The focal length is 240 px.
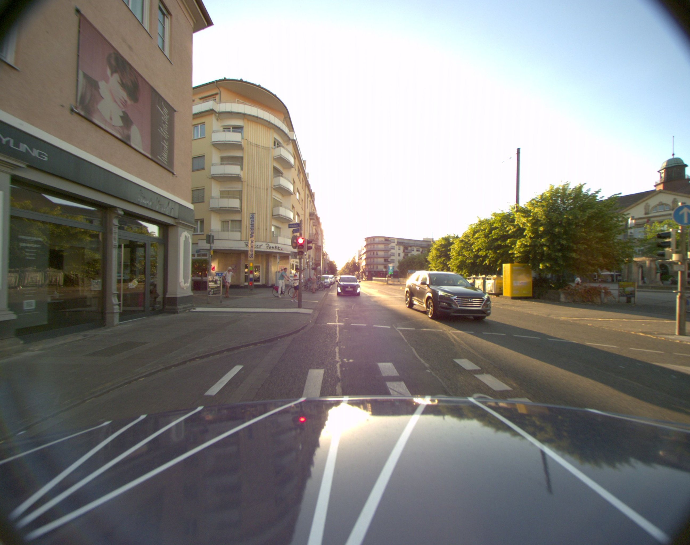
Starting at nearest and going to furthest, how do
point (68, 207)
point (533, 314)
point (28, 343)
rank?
point (28, 343), point (68, 207), point (533, 314)

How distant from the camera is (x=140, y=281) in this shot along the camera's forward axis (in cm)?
714

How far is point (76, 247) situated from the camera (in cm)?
925

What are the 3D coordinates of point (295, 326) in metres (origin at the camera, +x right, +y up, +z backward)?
(-1.63, -1.62, -7.69)

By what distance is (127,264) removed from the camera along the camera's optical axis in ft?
103

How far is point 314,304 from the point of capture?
42.7ft

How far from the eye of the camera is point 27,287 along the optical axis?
4.59m

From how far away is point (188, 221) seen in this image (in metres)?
8.73

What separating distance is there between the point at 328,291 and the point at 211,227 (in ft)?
41.5

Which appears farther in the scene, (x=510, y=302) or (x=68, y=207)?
(x=510, y=302)

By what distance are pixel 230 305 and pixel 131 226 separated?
5.32 m

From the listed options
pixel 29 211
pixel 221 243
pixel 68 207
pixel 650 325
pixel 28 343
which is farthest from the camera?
pixel 221 243

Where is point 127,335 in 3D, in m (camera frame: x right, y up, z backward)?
(-5.31, -1.46, -5.88)

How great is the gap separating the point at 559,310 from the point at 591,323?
142 inches

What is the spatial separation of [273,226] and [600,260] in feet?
84.7

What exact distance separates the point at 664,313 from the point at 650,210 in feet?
277

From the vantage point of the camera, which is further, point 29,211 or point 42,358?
point 29,211

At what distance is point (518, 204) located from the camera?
17585mm

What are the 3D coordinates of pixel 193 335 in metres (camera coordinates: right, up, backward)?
(-3.87, -1.52, -6.13)

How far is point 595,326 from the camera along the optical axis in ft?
29.1

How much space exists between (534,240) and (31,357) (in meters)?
21.3

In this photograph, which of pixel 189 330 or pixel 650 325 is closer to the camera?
pixel 189 330

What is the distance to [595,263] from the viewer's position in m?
13.0
